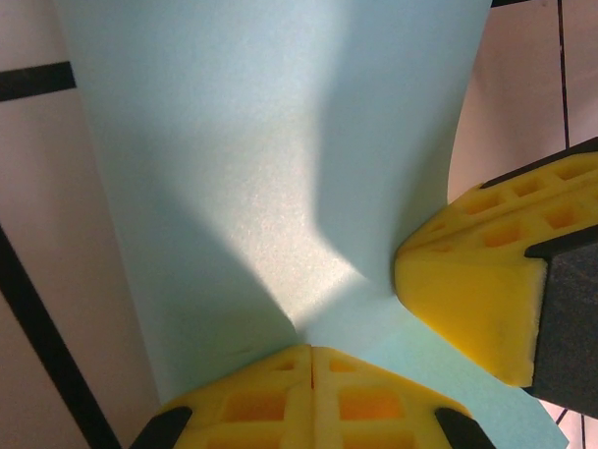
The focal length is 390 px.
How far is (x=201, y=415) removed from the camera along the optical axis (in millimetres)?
63

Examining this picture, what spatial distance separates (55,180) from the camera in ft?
0.20

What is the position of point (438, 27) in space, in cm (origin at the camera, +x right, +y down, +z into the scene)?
(3.9, -5.5, 10.7)

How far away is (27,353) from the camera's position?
6.1 cm

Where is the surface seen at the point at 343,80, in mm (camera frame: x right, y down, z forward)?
(10, -33, 88)

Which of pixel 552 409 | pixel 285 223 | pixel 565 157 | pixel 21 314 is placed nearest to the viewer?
pixel 21 314

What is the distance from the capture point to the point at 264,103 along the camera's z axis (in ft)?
0.25

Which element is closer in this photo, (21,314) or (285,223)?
(21,314)

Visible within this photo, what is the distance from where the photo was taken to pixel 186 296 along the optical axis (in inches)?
2.93

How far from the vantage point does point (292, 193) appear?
85mm

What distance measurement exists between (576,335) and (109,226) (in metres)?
0.09

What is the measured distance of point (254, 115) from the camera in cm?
7.7

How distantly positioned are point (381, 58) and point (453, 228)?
0.156 feet

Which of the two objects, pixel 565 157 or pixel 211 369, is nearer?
pixel 211 369

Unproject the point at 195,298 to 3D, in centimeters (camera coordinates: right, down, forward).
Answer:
(-2.0, 1.4, 7.6)

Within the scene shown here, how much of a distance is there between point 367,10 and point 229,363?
0.09m

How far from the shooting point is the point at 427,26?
0.342 feet

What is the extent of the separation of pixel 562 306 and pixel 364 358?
0.05 m

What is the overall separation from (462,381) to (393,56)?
0.11 metres

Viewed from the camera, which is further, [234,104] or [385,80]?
[385,80]

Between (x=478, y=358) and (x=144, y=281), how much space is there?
0.254 ft

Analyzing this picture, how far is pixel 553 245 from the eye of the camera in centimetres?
7.7

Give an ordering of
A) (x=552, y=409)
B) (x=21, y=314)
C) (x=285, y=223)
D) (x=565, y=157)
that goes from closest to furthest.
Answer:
(x=21, y=314)
(x=285, y=223)
(x=565, y=157)
(x=552, y=409)
